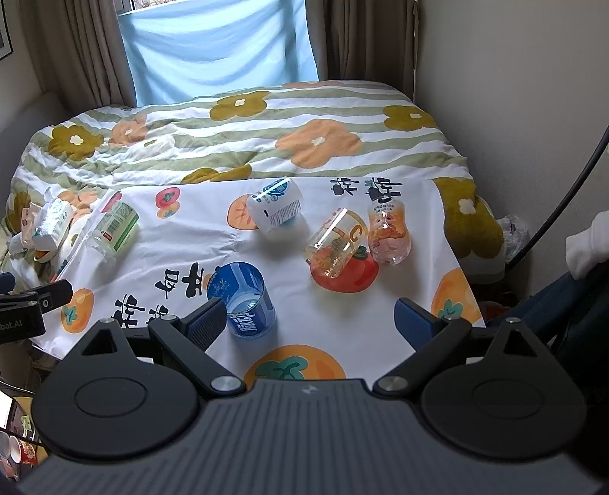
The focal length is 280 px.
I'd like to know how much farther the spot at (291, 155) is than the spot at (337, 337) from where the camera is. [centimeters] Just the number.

56.0

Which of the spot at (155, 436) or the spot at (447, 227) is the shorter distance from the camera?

spot at (155, 436)

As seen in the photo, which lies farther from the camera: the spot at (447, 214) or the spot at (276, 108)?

spot at (276, 108)

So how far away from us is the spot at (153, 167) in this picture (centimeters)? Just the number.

93.8

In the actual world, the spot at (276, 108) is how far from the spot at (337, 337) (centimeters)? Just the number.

101.1

